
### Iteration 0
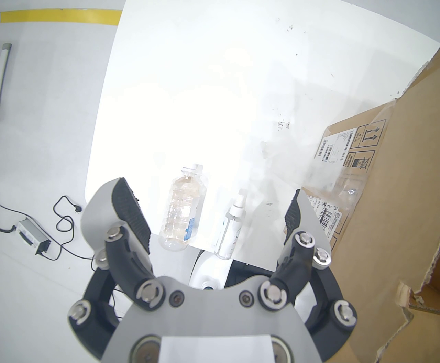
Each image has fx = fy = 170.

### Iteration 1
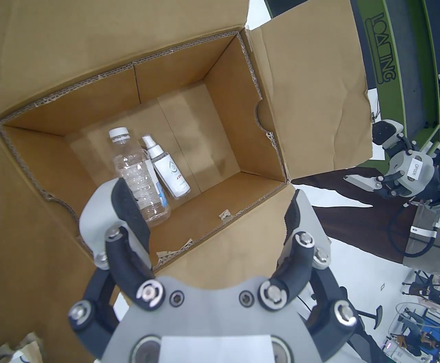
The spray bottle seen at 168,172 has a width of 0.038m.
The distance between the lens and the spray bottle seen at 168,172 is 0.319m.
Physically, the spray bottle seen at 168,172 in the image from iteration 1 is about 0.138m in length.
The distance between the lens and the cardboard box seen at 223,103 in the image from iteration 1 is 0.326m.
